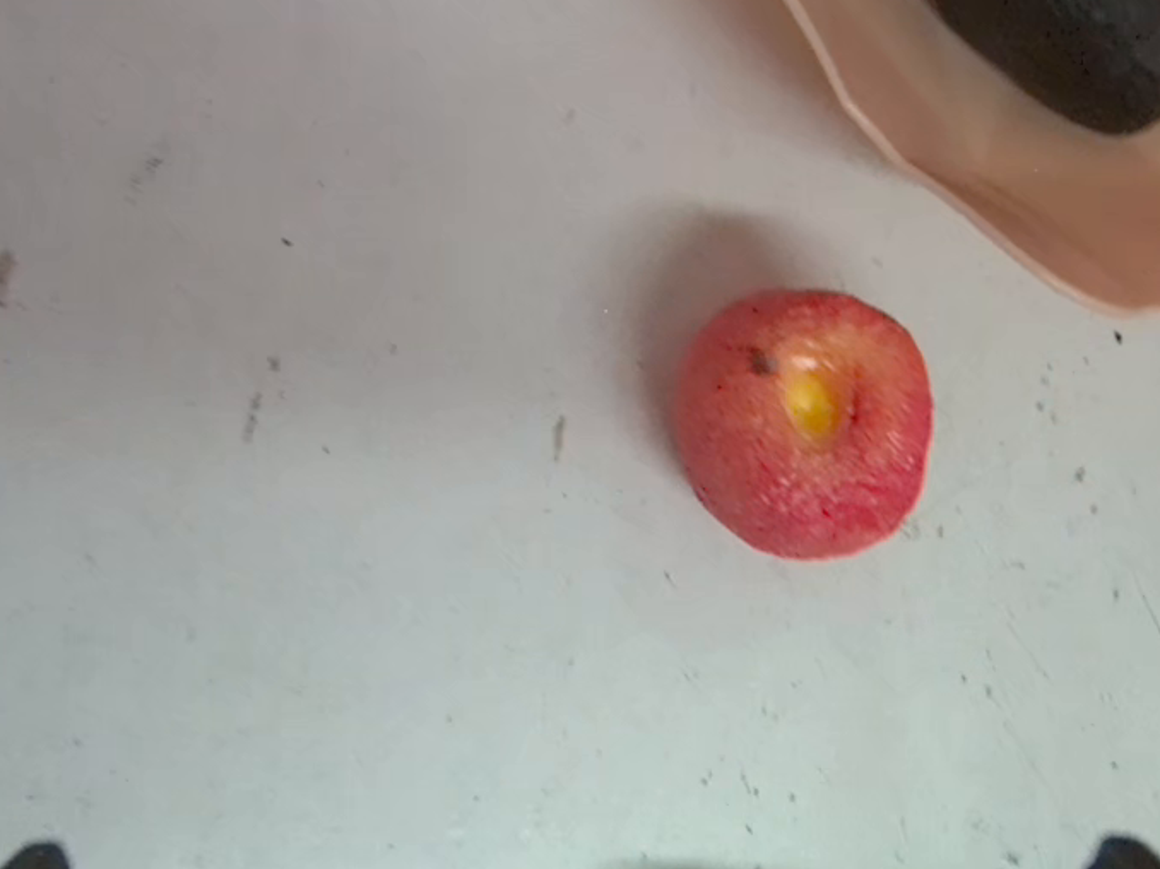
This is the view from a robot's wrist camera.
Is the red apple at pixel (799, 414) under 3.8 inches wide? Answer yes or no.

yes

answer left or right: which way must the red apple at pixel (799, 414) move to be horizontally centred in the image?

left

